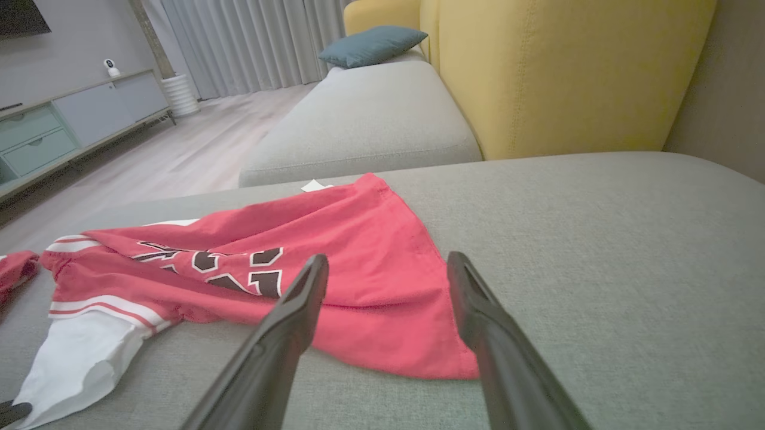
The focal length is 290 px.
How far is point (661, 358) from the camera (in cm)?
18.2
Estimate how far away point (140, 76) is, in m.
2.362
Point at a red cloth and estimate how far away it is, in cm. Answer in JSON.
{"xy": [136, 272], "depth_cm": 27.5}
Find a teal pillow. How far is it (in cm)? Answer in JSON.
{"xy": [370, 46], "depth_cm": 148.9}
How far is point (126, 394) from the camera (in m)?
0.216
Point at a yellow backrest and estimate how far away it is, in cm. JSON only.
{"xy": [566, 72], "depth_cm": 45.1}
